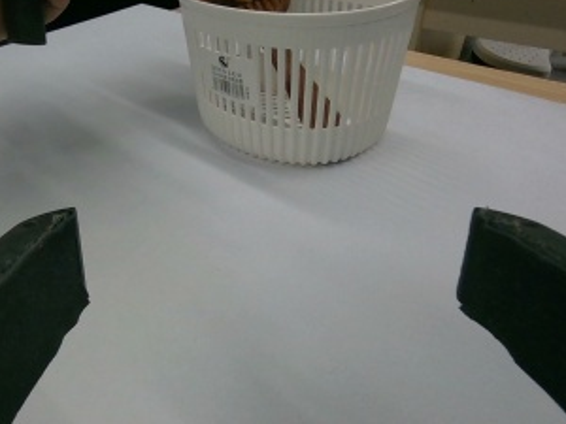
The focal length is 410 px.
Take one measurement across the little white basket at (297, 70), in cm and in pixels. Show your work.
True size ≈ 13.7 cm
Opposite edges: (191, 67), (400, 67)
Apparent size = 400 - 191 = 209 px
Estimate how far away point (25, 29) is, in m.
0.269
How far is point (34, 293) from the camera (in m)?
0.070
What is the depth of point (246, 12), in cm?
22.0
